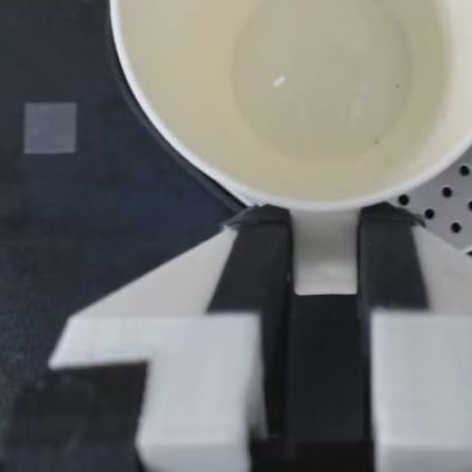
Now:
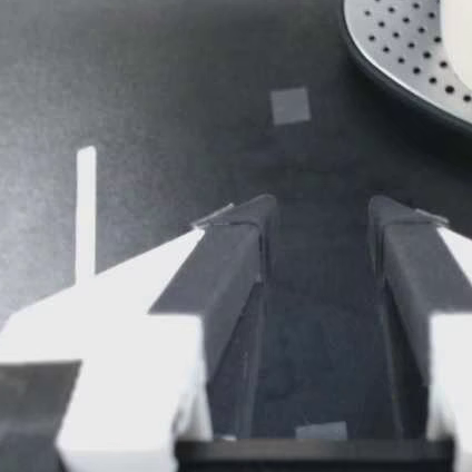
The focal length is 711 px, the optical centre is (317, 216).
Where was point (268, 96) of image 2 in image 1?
[21, 109]
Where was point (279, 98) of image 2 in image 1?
[36, 114]
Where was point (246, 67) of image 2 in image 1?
out of view
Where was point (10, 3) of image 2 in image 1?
out of view
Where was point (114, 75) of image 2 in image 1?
out of view
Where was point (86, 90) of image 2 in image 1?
out of view
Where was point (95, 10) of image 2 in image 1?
out of view
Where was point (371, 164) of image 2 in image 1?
[149, 229]
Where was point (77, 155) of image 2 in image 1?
out of view
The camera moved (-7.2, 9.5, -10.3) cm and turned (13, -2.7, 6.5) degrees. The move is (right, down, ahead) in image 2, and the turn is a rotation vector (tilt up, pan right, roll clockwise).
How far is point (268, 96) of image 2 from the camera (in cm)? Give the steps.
Match in image 1: (21, 109)
Lens distortion: small
Without the rotation = (21, 109) rotated by (-13, 2.7, -6.5) degrees = (60, 303)
Disparity in x = 60 - 268 = -208 px
Pixels from centre = 60 - 317 = -257 px
Depth = (focal length × move right - pixels from centre × move ahead) / disparity = (711 × (-7.2) - (-257) × (-10.3)) / (-208) = (-5119.2 - 2647.1) / (-208) = -7766.3 / (-208) = 37.3 cm
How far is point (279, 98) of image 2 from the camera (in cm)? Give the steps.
Match in image 1: (36, 114)
Lens distortion: small
Without the rotation = (36, 114) rotated by (-13, 2.7, -6.5) degrees = (74, 306)
Disparity in y = 306 - 98 = 208 px
Pixels from centre = 306 - 216 = 90 px
Depth = (focal length × move down - pixels from centre × move ahead) / disparity = (711 × 9.5 - 90 × (-10.3)) / 208 = (6754.5 - (-927)) / 208 = 7681.5 / 208 = 36.9 cm
